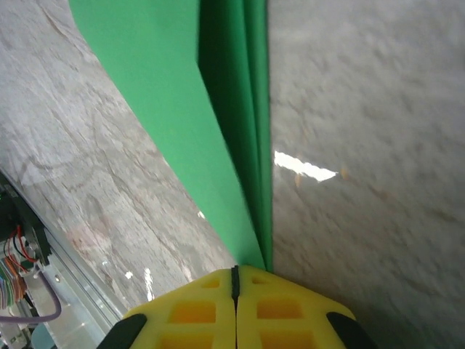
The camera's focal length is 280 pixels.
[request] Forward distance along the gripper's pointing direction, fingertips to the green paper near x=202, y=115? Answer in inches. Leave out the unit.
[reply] 0.3
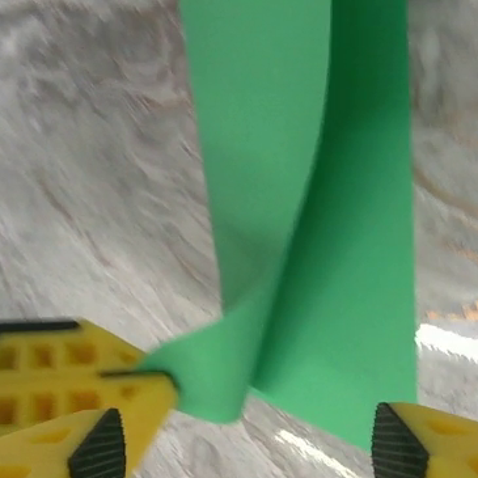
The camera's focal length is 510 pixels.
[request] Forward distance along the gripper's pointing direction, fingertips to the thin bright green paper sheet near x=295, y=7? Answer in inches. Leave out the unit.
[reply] 4.4
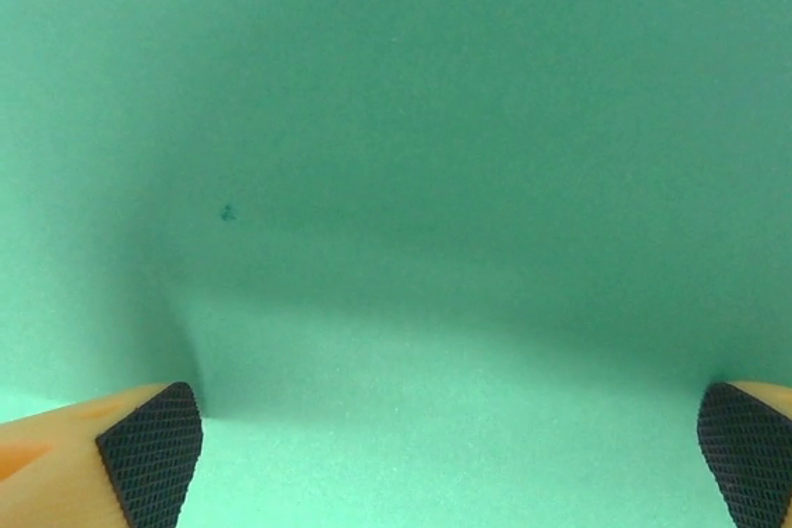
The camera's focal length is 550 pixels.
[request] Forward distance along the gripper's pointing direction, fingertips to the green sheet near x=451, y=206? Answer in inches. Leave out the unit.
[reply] 0.2
